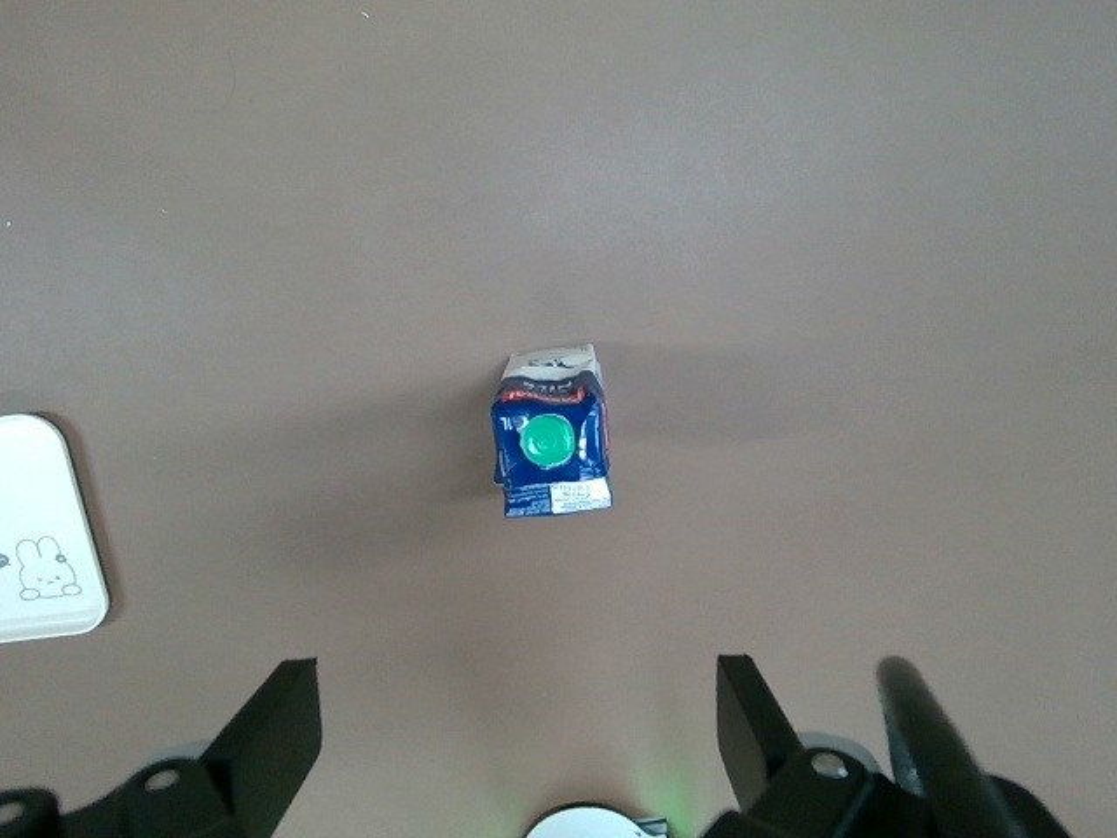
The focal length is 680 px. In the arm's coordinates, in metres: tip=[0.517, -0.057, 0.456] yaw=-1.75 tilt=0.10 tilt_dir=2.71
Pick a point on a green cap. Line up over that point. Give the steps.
Green cap: at (548, 444)
Where the gripper would land: (550, 433)
Error right in the image ≈ -0.001 m
Error up in the image ≈ -0.006 m
Image right, in the arm's axes = (cos(yaw), sin(yaw)) = (cos(-1.75), sin(-1.75)) = (-0.178, -0.984)
Image up, in the arm's axes = (-sin(yaw), cos(yaw)) = (0.984, -0.178)
Move = error right × image right + error up × image up = -0.001 × (-0.178, -0.984) + (-0.006) × (0.984, -0.178) = (-0.006, 0.002) m
Target = tip + move = (0.517, -0.057) + (-0.006, 0.002) = (0.511, -0.055) m
Length of the move = √((-0.006)² + 0.002²) = 0.006 m
Lined up before moving (within 0.02 m)? 0.006 < 0.02, so yes
